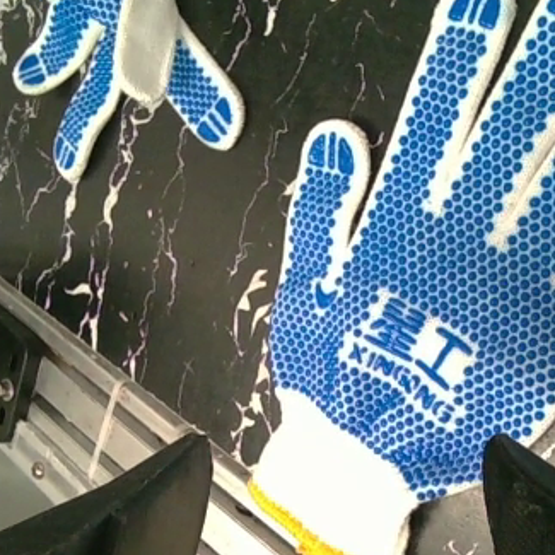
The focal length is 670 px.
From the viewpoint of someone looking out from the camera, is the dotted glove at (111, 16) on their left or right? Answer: Left
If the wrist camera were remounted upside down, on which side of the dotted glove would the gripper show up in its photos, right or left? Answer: Left
